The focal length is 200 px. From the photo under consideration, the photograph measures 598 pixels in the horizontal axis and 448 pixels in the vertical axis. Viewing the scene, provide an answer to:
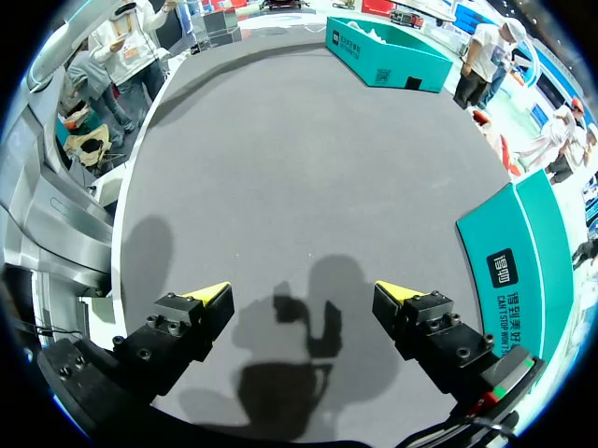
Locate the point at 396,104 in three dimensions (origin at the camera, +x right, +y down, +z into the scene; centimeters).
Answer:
(23.3, -27.7, 40.0)

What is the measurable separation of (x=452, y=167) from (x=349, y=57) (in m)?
0.43

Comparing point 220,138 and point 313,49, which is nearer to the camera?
point 220,138

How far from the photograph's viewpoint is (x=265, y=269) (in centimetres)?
25.1

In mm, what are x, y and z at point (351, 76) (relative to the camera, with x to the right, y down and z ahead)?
(138, -396, 452)

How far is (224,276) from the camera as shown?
0.25 meters

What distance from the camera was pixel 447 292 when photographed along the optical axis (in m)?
0.23

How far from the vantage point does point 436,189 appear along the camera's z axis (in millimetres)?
301

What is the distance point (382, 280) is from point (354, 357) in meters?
0.11

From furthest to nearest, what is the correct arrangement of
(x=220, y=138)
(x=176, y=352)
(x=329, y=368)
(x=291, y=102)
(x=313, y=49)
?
(x=313, y=49), (x=291, y=102), (x=220, y=138), (x=329, y=368), (x=176, y=352)

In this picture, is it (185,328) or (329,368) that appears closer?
(185,328)

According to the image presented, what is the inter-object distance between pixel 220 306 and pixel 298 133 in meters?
0.33

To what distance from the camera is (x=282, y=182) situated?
30.4 cm

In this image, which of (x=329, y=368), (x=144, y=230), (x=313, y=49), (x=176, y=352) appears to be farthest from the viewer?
(x=313, y=49)

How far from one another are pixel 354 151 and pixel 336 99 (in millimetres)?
168

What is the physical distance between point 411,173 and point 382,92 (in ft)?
0.88

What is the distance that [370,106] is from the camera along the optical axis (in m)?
0.39

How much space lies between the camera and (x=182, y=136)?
359 mm

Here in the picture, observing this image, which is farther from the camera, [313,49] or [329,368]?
[313,49]

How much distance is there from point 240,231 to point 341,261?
0.480 feet

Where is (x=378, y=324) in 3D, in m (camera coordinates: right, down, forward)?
(0.099, 0.144, 0.219)

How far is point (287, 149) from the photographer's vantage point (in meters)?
0.33

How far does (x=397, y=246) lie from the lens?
0.26m
